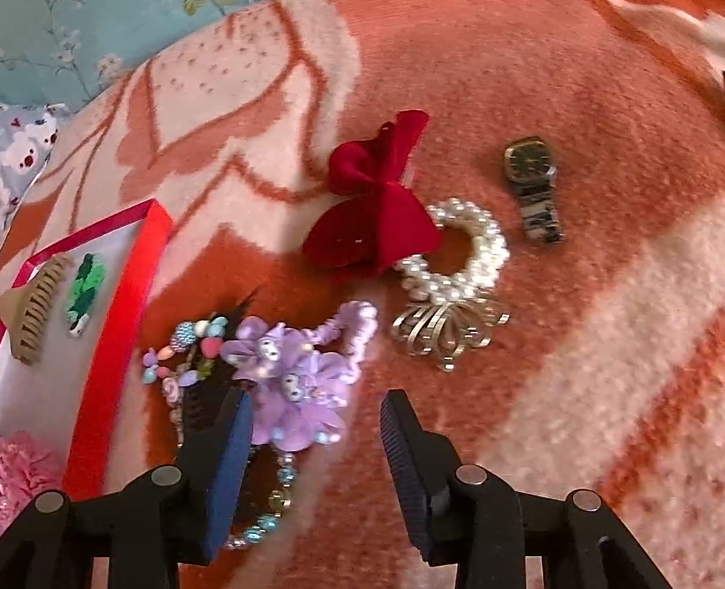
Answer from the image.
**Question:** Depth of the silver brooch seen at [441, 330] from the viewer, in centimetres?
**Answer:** 16.9 cm, roughly.

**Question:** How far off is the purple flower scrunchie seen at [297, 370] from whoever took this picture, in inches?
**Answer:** 6.5 in from the camera.

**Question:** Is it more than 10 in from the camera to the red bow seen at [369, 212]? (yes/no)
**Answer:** No.

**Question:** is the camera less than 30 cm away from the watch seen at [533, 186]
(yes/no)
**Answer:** Yes.

